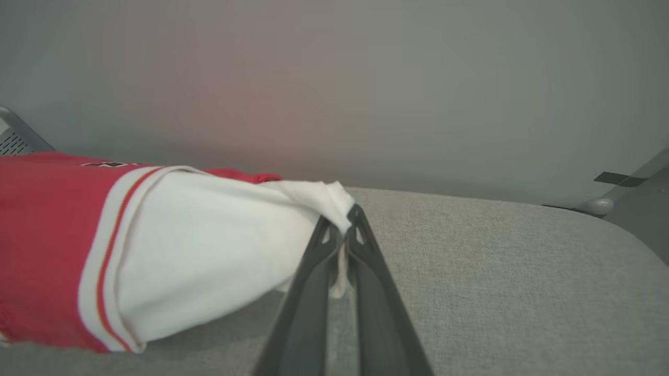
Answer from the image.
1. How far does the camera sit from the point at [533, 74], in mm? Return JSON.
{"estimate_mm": 265}
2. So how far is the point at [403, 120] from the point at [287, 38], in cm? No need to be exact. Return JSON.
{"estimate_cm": 17}
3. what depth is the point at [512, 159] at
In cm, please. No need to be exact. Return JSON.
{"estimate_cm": 36}
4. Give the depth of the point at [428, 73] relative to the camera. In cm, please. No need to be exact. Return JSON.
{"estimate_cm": 28}
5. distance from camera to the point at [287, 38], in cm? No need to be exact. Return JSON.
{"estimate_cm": 28}
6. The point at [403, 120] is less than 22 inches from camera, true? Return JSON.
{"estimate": true}
